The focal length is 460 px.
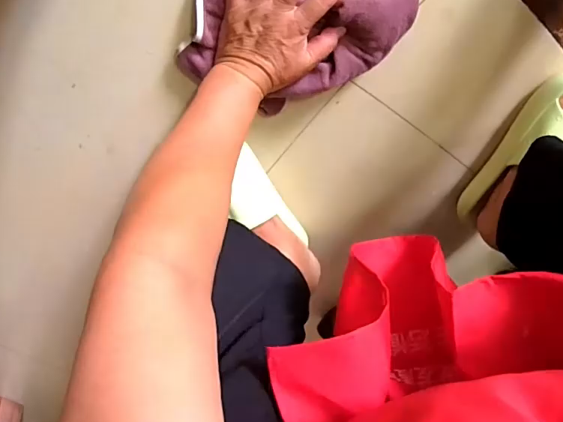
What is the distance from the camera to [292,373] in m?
0.319

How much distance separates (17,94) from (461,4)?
0.516 meters

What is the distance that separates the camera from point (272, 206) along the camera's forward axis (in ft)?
1.808

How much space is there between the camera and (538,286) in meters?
0.289

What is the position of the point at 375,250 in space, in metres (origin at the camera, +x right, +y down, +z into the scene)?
(0.088, 0.037, 0.427)

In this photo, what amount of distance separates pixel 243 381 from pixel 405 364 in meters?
0.176

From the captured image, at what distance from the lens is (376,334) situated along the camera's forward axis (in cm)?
31.4

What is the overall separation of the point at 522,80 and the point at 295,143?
0.930 feet

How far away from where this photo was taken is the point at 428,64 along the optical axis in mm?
473

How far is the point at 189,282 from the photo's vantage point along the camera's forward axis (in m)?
0.277

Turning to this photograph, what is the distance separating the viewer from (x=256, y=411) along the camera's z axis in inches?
12.18

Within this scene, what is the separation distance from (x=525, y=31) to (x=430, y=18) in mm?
112

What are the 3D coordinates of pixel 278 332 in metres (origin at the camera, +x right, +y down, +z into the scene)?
(-0.004, 0.115, 0.431)

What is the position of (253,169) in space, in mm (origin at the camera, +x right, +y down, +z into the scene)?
(-33, -48, 541)

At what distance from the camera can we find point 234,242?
467 mm

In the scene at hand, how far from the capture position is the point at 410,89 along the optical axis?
496 mm
